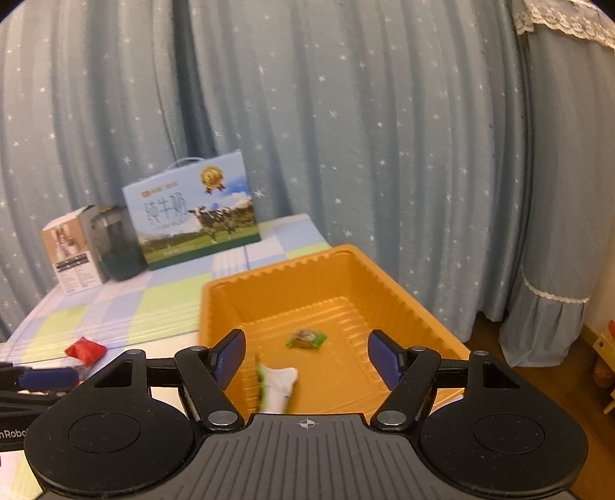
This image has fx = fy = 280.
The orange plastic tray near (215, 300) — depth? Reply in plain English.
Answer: It's 356 mm away.
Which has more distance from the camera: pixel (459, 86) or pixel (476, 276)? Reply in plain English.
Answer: The more distant is pixel (476, 276).
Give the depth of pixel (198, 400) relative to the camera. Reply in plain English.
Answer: 63 mm from the camera.
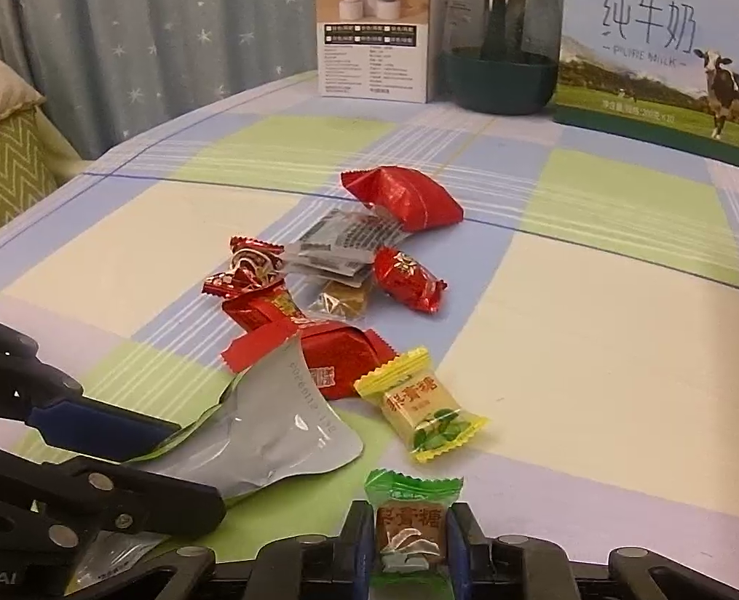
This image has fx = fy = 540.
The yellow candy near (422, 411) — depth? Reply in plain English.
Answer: It's 190 mm away.
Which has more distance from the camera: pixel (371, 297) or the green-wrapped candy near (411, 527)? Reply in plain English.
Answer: The more distant is pixel (371, 297).
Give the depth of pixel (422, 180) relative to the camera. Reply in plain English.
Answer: 322 mm from the camera.
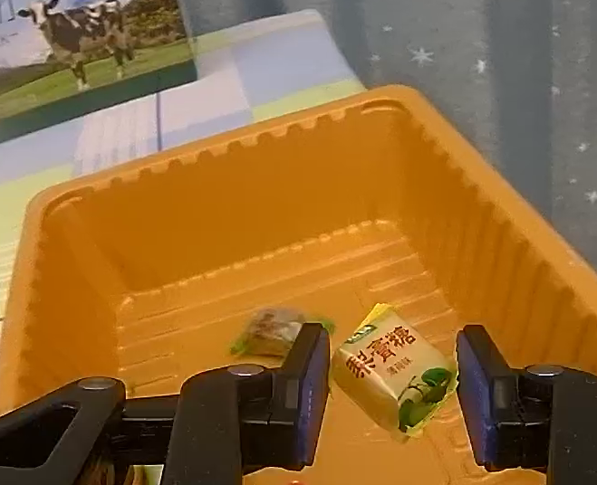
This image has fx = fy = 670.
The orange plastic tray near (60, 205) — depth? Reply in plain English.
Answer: It's 341 mm away.
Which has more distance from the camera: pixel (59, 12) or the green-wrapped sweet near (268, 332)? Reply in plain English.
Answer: The more distant is pixel (59, 12).
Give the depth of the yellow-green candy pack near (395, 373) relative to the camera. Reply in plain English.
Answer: 139 mm from the camera.
